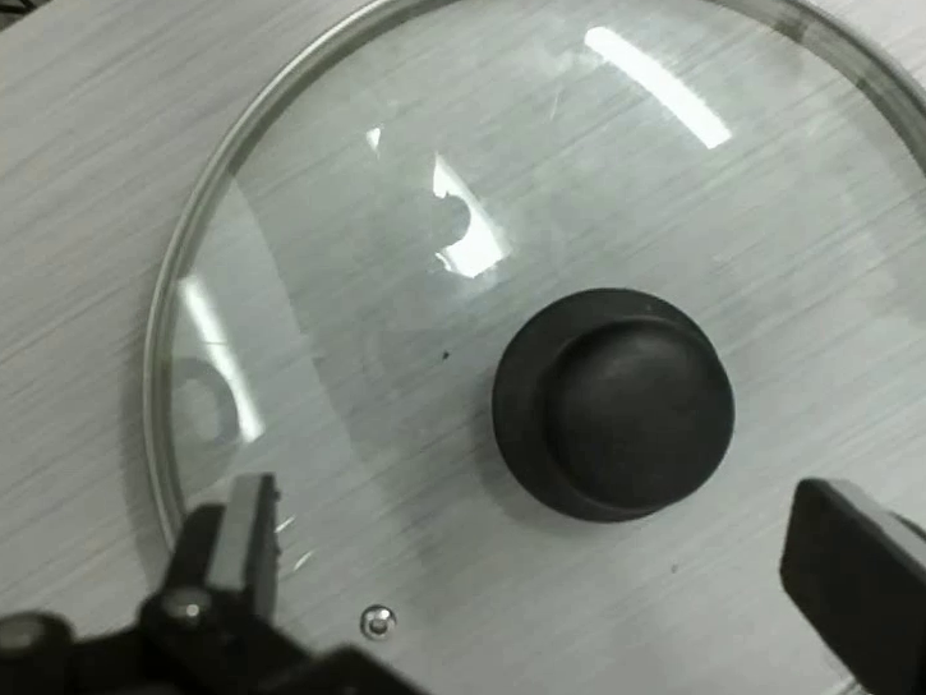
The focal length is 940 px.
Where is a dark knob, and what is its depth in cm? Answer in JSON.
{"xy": [613, 401], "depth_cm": 23.9}
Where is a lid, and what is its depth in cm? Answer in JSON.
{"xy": [590, 286], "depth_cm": 28.0}
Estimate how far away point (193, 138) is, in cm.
27.8
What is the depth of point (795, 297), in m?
0.281
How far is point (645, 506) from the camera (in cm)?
24.3
